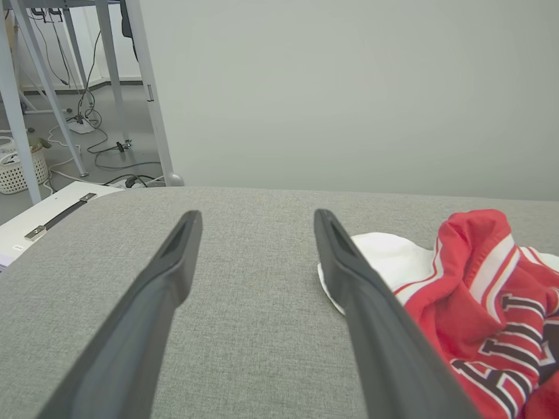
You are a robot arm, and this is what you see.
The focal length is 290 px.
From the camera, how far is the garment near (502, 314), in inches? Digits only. 8.1
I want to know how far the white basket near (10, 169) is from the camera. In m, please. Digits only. 0.986
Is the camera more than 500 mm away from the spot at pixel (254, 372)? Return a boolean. false
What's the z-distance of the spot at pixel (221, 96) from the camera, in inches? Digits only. 21.8
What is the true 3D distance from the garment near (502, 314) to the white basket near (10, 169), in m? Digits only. 1.461
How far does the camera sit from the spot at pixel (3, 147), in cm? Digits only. 108.2
